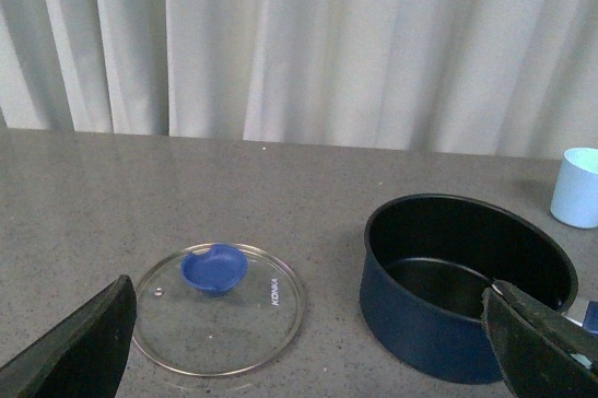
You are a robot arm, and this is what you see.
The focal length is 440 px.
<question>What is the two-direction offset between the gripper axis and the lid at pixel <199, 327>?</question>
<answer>left: 2.7 inches and down: 8.9 inches</answer>
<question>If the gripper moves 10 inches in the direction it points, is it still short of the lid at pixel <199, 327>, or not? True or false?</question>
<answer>false</answer>
